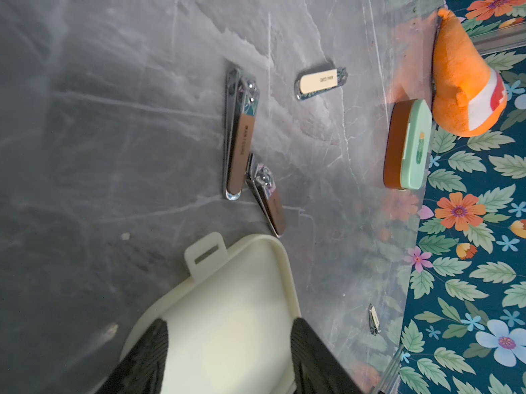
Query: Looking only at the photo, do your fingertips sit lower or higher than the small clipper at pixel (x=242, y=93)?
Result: Lower
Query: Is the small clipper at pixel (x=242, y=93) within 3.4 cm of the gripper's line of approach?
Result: No
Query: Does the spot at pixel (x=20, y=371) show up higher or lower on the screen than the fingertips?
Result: Lower
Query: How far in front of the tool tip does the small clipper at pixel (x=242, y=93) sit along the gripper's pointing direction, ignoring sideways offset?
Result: Around 5.5 cm
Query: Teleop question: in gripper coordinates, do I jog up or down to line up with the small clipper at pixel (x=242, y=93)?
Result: Up
